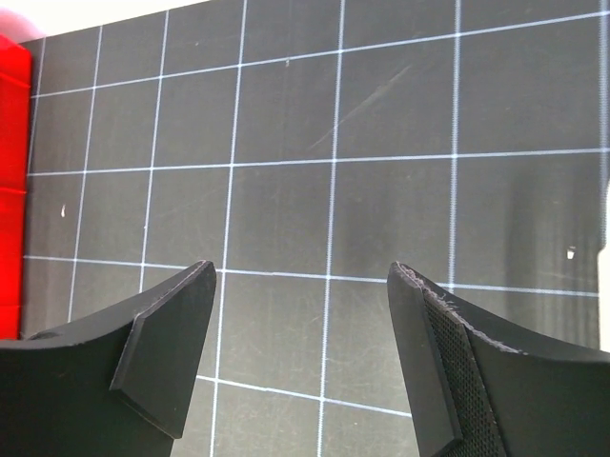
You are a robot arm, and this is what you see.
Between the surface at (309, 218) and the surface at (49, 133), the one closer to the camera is the surface at (309, 218).
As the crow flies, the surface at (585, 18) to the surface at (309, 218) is 10.7 in.
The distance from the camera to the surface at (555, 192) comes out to 11.1 in.
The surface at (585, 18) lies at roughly 11.3 in from the camera.
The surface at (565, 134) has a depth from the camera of 11.2 in.
